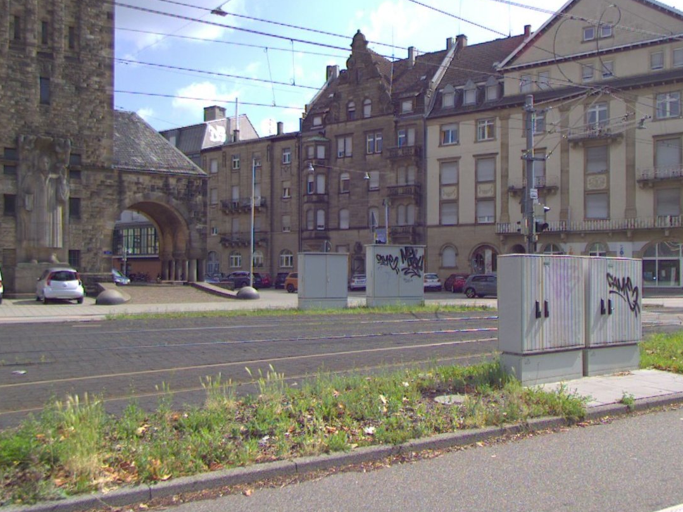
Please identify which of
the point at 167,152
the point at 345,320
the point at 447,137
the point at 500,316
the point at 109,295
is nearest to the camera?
the point at 500,316

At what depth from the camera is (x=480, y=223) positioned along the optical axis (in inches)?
2178

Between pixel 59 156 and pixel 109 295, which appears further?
pixel 59 156

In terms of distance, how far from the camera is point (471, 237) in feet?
183

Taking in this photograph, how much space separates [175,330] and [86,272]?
76.4 ft

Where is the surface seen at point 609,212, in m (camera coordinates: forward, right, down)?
(49.39, 21.15, -3.26)

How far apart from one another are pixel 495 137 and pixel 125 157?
3277 cm

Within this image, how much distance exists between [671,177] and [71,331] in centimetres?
4645

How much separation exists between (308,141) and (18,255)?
37593 mm

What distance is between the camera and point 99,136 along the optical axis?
34.1 m

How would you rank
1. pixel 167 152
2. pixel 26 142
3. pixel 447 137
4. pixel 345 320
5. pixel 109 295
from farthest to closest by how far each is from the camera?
pixel 447 137
pixel 167 152
pixel 26 142
pixel 109 295
pixel 345 320

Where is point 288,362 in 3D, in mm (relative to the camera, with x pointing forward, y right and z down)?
(8449, -714, 1389)

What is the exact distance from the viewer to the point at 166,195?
3599 centimetres

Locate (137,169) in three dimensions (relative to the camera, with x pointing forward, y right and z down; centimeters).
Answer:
(3508, -1148, -470)

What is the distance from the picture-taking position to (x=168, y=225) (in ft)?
131

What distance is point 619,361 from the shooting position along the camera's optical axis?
26.8 feet

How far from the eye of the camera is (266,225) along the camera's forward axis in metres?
68.9

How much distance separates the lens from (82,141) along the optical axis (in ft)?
110

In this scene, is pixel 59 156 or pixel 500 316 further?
pixel 59 156

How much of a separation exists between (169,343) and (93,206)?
26195mm

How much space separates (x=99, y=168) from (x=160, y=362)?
93.6 ft

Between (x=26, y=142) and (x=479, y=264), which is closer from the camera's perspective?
(x=26, y=142)

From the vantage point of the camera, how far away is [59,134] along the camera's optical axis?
1281 inches
